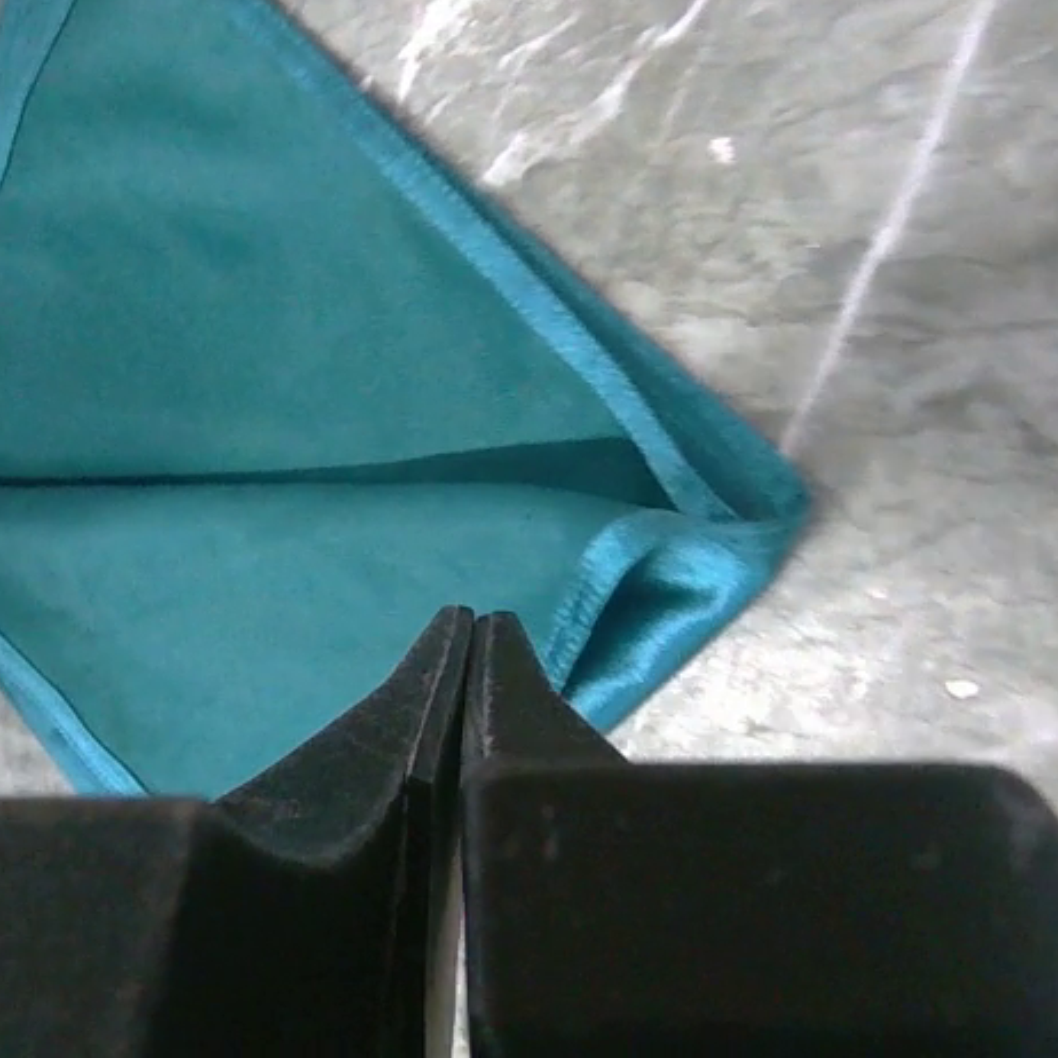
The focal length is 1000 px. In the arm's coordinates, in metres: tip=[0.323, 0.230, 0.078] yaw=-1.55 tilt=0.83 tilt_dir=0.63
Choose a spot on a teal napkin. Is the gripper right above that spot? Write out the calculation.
Teal napkin: at (280, 422)
Spot straight below the gripper: (626, 554)
Error right in the picture ≈ -0.102 m
Error up in the picture ≈ 0.017 m
Picture right, in the arm's axes = (cos(yaw), sin(yaw)) = (cos(-1.55), sin(-1.55)) = (0.021, -1.000)
Picture up, in the arm's axes = (-sin(yaw), cos(yaw)) = (1.000, 0.021)
Move = error right × picture right + error up × picture up = -0.102 × (0.021, -1.000) + 0.017 × (1.000, 0.021) = (0.015, 0.102) m
Goal = tip + move = (0.323, 0.230) + (0.015, 0.102) = (0.338, 0.332) m
Distance to move = √(0.015² + 0.102²) = 0.103 m
Lined up (within 0.02 m)? 0.103 ≥ 0.02, so no
